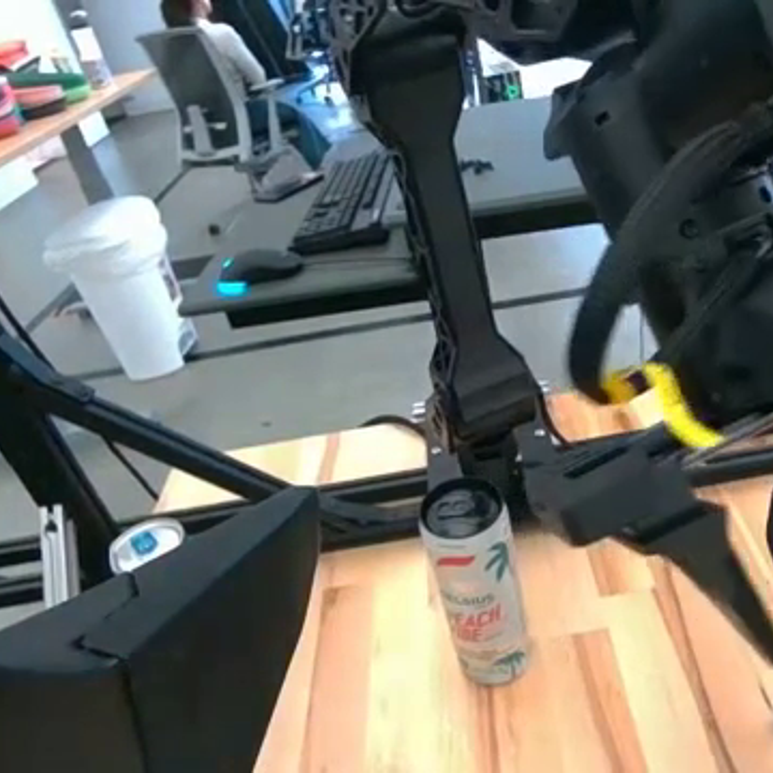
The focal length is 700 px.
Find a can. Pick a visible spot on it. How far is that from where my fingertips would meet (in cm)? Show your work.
Where the fingertips would meet: pixel (551, 509), depth ~ 10.9 cm
Can: pixel (464, 518), depth ~ 43.1 cm
Forward = object depth - fingertip depth = 43.1 - 10.9 = 32.2 cm
Right of the fingertips ~ -2.2 cm
Down from the fingertips ~ 6.0 cm
Total distance = sqrt(forward**2 + right**2 + down**2) = sqrt(32.2**2 + (-2.2)**2 + 6.0**2) = 32.8 cm
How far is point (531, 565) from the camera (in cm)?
59.0
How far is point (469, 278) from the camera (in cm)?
51.3
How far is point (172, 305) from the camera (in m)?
2.661
